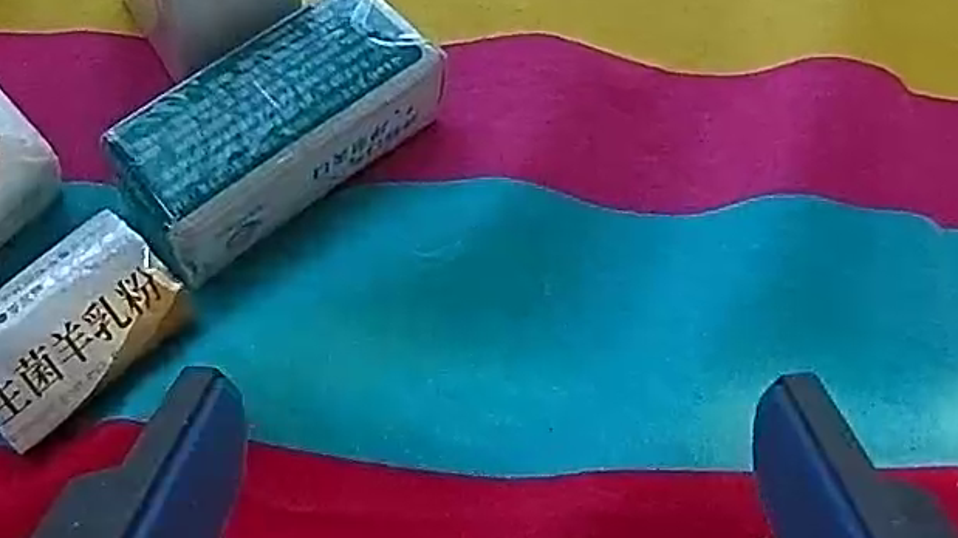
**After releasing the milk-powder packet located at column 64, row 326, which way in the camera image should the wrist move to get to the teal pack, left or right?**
Right

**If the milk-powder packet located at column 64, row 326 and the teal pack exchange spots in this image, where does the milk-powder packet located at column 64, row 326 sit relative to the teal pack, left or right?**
Right

